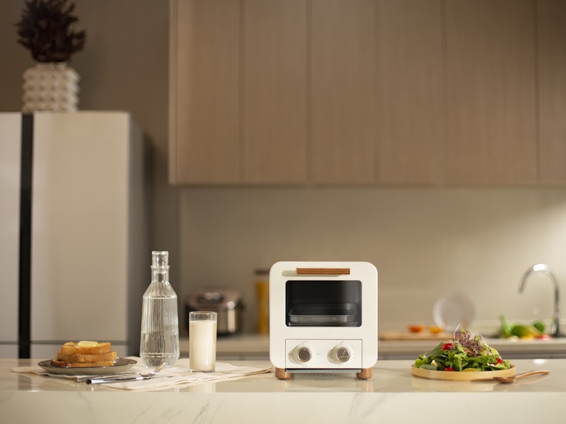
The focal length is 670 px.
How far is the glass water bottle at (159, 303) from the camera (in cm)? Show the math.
Edge pixels: (158, 251), (158, 368)
Actual span ~ 30.3 cm
Span in the image = 368 - 251 = 117 px
Depth = focal length * actual span / span in the image = 670 * 30.3 / 117 = 173.5 cm
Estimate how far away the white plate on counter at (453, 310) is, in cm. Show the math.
Edge pixels: (432, 312), (475, 312)
Actual span ~ 23.1 cm
Span in the image = 475 - 432 = 43 px
Depth = focal length * actual span / span in the image = 670 * 23.1 / 43 = 359.9 cm
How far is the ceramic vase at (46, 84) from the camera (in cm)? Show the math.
Edge pixels: (22, 87), (79, 87)
Actual span ~ 28.0 cm
Span in the image = 79 - 22 = 57 px
Depth = focal length * actual span / span in the image = 670 * 28.0 / 57 = 329.1 cm
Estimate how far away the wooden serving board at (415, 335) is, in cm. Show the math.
Edge pixels: (378, 336), (452, 335)
Actual span ~ 36.3 cm
Span in the image = sqrt((452 - 378)**2 + (336 - 335)**2) = 74 px
Depth = focal length * actual span / span in the image = 670 * 36.3 / 74 = 328.7 cm
